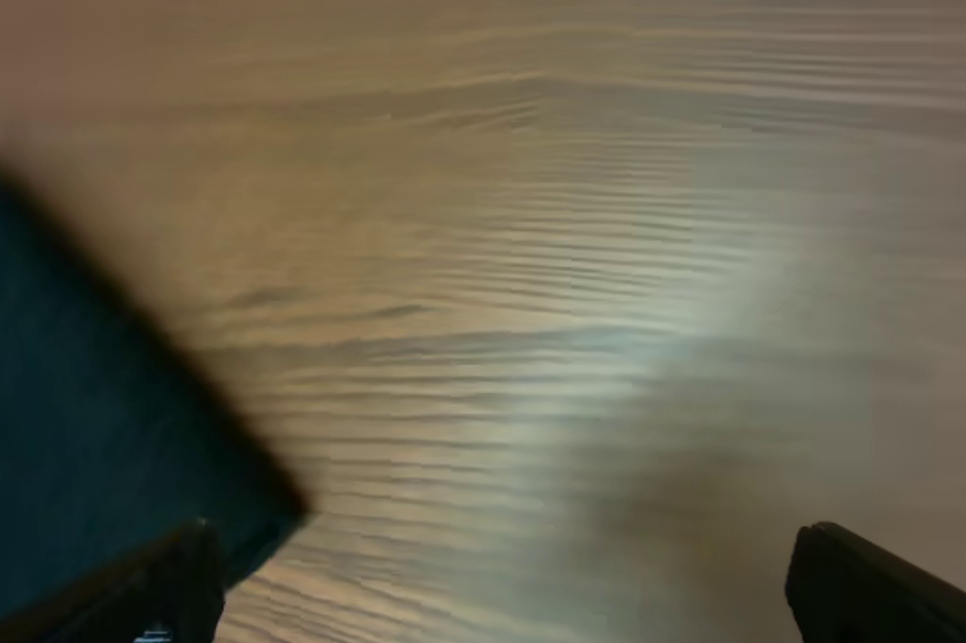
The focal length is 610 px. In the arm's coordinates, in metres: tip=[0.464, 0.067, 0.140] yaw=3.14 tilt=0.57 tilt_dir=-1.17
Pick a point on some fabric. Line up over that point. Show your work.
Fabric: at (79, 450)
Where the gripper would land: (600, 459)
Gap right in the image ≈ -0.235 m
Gap up in the image ≈ -0.001 m
Image right, in the arm's axes = (cos(yaw), sin(yaw)) = (cos(3.14), sin(3.14)) = (-1.000, 0.002)
Image up, in the arm's axes = (-sin(yaw), cos(yaw)) = (-0.002, -1.000)
Move = gap right × image right + gap up × image up = -0.235 × (-1.000, 0.002) + (-0.001) × (-0.002, -1.000) = (0.235, 0.001) m
New position = tip + move = (0.464, 0.067) + (0.235, 0.001) = (0.699, 0.068) m
Distance to move = √(0.235² + 0.001²) = 0.235 m
Lined up already (within 0.02 m)? 0.235 ≥ 0.02, so no
